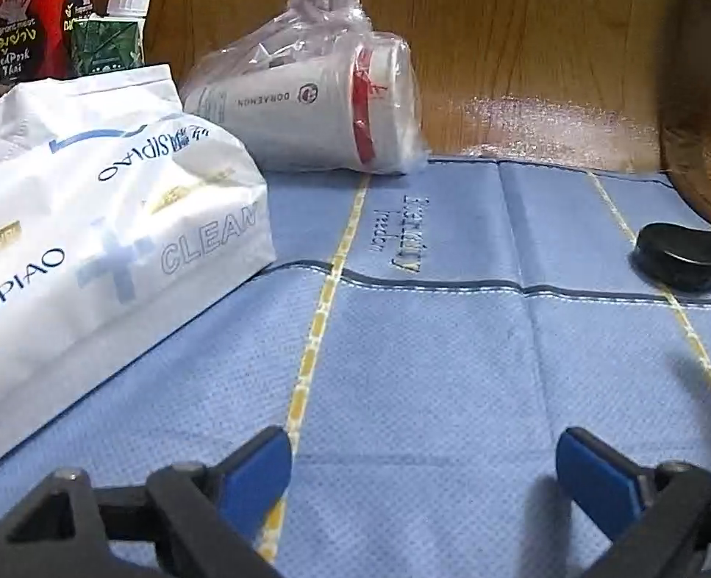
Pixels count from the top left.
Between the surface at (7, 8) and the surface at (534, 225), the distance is 354 mm.
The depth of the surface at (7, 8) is 262 mm.
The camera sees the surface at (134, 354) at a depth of 191 mm.
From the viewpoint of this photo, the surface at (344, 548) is 131 mm away.
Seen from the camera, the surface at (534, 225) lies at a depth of 286 mm.
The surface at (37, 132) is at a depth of 171 mm.
